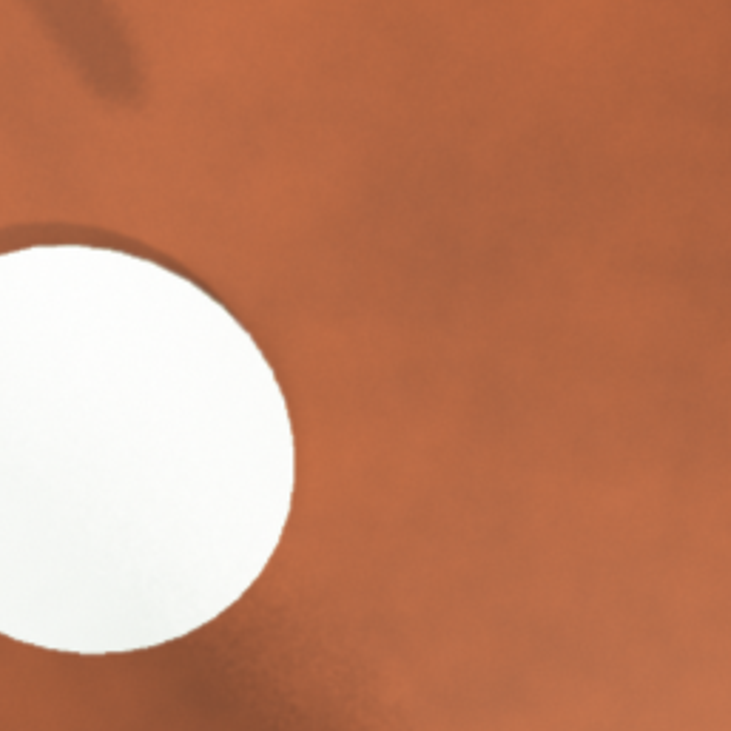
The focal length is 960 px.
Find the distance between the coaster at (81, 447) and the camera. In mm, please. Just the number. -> 191
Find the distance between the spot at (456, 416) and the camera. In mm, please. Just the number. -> 201
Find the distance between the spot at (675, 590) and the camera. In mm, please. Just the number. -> 215
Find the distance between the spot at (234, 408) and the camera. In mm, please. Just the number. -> 192
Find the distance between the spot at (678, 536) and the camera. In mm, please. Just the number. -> 212
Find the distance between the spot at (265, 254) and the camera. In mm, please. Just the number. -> 190
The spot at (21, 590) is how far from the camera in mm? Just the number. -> 198
